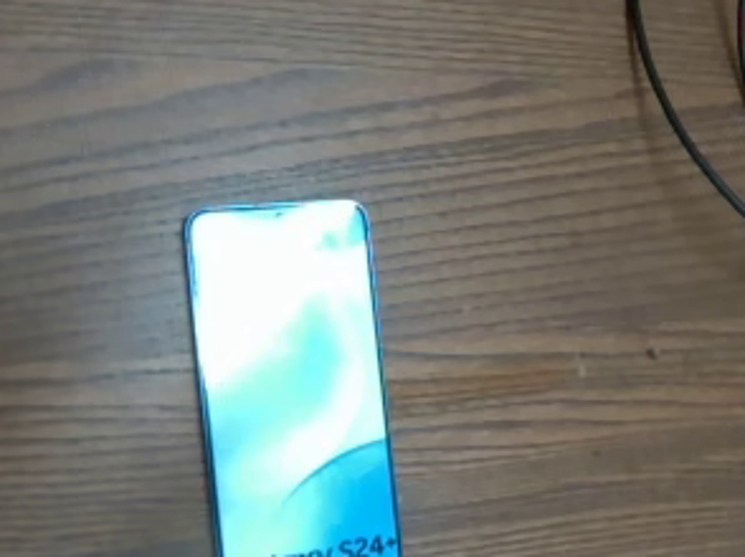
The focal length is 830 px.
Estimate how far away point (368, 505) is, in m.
0.34
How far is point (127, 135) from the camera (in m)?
0.33
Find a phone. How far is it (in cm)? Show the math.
Pixel: (282, 262)
Edges: (203, 409), (384, 391)
Apparent size = sqrt((384 - 203)**2 + (409 - 391)**2) = 182 px
Physical size ~ 7.4 cm
Depth = focal length * physical size / apparent size = 830 * 7.4 / 182 = 33.7 cm
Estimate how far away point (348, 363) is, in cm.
34.4
